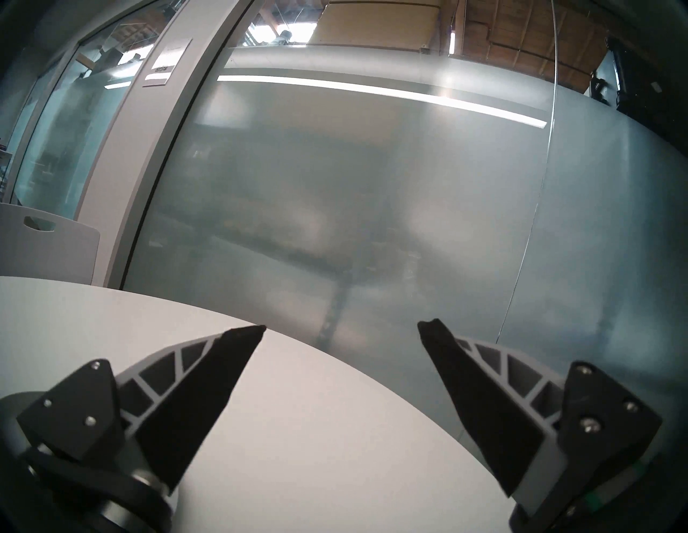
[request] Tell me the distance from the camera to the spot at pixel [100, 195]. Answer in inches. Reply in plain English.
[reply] 41.9 inches from the camera.
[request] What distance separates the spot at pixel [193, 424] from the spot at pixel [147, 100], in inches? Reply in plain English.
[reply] Around 61.1 inches, point to point.
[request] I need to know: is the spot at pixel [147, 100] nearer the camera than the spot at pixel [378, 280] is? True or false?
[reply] false
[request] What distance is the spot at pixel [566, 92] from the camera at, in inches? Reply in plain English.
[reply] 25.6 inches from the camera.
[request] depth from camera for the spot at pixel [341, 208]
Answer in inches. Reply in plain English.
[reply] The camera is 32.6 inches from the spot at pixel [341, 208].
